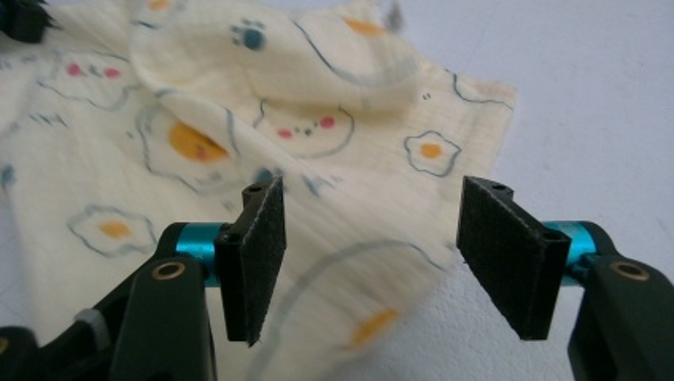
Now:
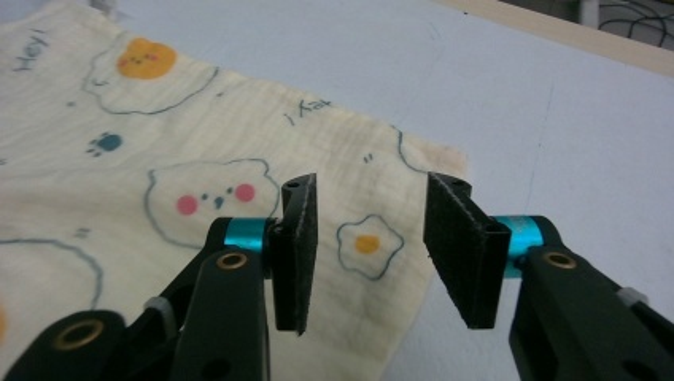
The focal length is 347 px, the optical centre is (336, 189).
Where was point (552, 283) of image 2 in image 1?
on the gripper
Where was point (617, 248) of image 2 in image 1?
[540, 65]
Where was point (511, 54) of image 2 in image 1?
out of view
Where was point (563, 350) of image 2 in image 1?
on the gripper
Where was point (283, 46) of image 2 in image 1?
out of view
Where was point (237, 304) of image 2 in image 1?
on the gripper
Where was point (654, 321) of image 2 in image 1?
on the gripper
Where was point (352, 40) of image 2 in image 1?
out of view
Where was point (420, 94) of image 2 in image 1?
out of view
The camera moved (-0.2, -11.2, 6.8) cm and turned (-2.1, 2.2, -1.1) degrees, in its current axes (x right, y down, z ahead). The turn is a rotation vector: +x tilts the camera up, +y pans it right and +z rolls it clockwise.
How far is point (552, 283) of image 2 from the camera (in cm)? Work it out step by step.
In image 1: it moves with the camera, so can't triangulate
Depth ≈ 6.1 cm
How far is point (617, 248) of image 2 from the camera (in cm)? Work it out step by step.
In image 1: (540, 65)
Lens distortion: small
Corrected for the turn = (540, 65) rotated by (2.1, -2.2, 1.1) degrees = (527, 57)
Shift in y = 57 - 248 = -191 px
Pixels from centre = 57 - 189 = -132 px
Depth = (focal length · move down - pixels from centre · move ahead) / shift = (347 · (-11.2) - (-132) · 6.8) / (-191) = (-3886.4 - (-897.6)) / (-191) = -2988.8 / (-191) = 15.6 cm
